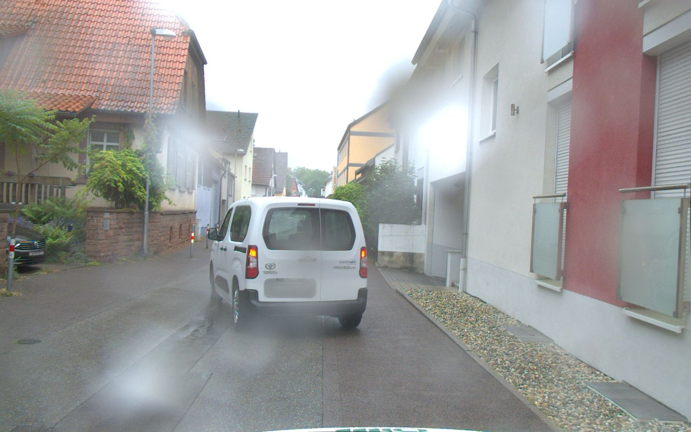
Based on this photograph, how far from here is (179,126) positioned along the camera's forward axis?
20.5 m

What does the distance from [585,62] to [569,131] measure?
119cm

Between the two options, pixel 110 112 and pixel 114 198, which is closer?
pixel 114 198

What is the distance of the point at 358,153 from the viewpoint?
53.3 metres

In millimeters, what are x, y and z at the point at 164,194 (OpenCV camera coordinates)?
(-5479, -510, 17085)

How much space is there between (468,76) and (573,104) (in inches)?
239

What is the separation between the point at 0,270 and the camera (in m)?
11.0

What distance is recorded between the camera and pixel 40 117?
12.1 metres

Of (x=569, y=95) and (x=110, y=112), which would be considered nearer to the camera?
(x=569, y=95)

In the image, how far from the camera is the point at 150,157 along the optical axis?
16.8m

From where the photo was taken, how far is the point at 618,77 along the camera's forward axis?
6.23 metres

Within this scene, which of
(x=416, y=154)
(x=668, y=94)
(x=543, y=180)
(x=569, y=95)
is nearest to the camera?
(x=668, y=94)

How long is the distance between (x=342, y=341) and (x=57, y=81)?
15.3 metres

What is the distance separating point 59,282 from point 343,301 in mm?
6743

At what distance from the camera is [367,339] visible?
757cm

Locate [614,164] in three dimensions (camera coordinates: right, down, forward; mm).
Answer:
(2827, -490, 6240)

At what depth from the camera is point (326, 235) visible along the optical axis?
756 cm

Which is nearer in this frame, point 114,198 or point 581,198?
point 581,198

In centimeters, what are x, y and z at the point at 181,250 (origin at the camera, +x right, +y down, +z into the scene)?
(-631, 135, 2166)

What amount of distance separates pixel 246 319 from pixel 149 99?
13.3 m

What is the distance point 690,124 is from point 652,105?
53 cm

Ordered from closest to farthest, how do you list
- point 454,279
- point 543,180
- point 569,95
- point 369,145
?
point 569,95, point 543,180, point 454,279, point 369,145

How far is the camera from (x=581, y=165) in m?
7.07
